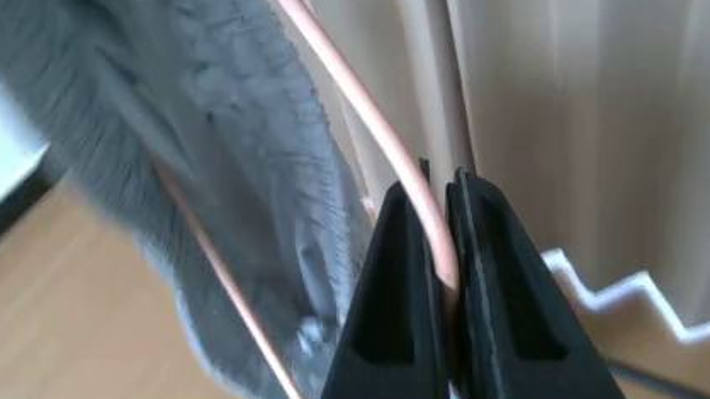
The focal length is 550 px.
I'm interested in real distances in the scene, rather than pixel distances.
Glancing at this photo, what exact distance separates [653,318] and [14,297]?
1537mm

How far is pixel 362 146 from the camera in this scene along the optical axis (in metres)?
1.024

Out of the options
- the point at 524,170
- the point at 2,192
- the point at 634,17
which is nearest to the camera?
the point at 634,17

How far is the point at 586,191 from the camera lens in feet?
2.674

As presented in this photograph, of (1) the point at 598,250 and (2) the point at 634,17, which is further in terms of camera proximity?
(1) the point at 598,250

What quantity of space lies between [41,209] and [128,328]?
0.601 metres

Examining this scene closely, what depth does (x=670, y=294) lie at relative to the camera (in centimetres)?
92.7

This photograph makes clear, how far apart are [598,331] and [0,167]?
5.304 ft

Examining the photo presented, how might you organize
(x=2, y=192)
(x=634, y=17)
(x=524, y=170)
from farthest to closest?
(x=2, y=192), (x=524, y=170), (x=634, y=17)

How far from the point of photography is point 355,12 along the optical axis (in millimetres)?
808

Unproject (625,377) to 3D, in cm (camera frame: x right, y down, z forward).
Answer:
(49.0, 32.3, 95.1)

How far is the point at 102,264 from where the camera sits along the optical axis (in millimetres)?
1493

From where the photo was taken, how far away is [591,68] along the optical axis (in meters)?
0.632

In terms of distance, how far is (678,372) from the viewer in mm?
925

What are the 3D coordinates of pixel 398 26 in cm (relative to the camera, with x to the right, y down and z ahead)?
(5.8, -22.6, 72.6)

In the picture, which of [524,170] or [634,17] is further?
[524,170]

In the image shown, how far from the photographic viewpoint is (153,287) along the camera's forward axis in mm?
1397

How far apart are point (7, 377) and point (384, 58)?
117.6 cm

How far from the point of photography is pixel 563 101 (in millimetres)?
717

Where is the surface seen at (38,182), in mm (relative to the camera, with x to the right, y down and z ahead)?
(-947, -50, 1742)

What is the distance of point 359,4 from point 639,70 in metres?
0.381

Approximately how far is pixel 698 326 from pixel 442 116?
1.975 ft
